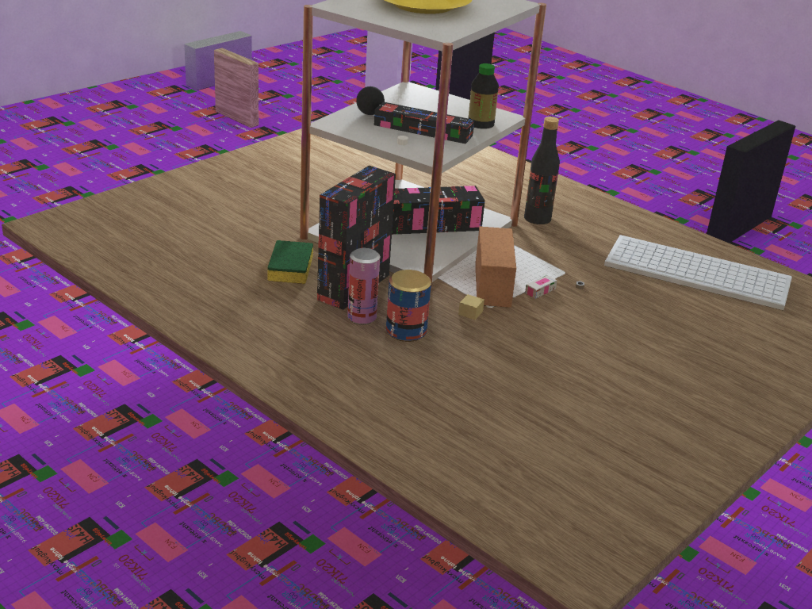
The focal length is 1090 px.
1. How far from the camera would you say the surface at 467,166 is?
About 8.5 feet
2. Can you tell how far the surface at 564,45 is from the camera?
About 19.7 feet
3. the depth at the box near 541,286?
About 6.8 feet
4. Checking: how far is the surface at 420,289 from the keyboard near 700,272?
About 2.1 feet
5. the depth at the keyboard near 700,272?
About 7.2 feet
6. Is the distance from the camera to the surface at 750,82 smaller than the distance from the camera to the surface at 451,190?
Nope
